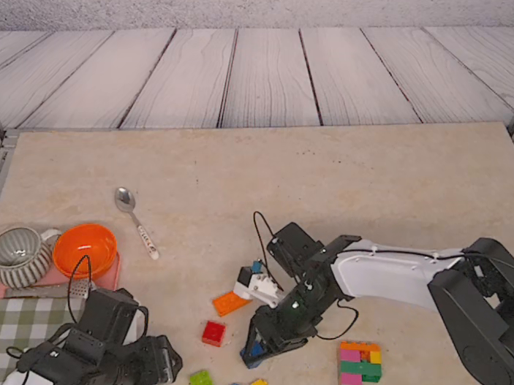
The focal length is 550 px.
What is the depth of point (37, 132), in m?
1.258
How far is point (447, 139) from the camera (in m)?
1.228
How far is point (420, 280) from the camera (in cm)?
57.8
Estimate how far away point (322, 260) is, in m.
0.723
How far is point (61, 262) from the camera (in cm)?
98.1
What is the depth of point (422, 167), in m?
1.179
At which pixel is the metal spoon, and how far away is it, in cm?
(123, 196), 109.9 cm
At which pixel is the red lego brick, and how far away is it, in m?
(213, 332), 0.913 m
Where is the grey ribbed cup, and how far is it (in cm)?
(20, 257), 101.8 cm
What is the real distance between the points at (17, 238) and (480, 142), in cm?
98.3
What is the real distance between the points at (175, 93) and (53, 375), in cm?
71.6
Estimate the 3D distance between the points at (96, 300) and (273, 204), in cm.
51.4
